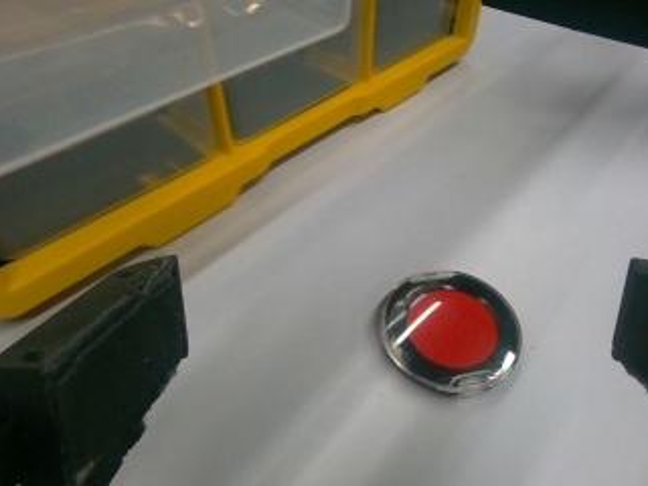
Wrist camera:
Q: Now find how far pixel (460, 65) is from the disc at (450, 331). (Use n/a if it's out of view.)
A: 28.4 cm
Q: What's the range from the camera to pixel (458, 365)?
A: I'd estimate 17.7 cm.
